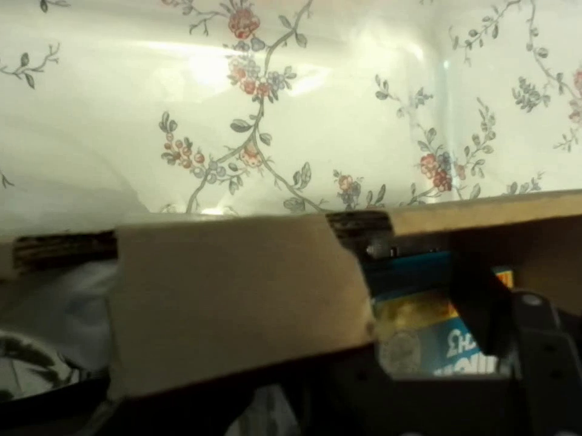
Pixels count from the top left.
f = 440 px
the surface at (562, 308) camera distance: 177 mm
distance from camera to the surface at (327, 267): 102 mm
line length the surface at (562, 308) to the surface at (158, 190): 175 mm
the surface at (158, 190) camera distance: 192 mm
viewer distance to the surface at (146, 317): 86 mm
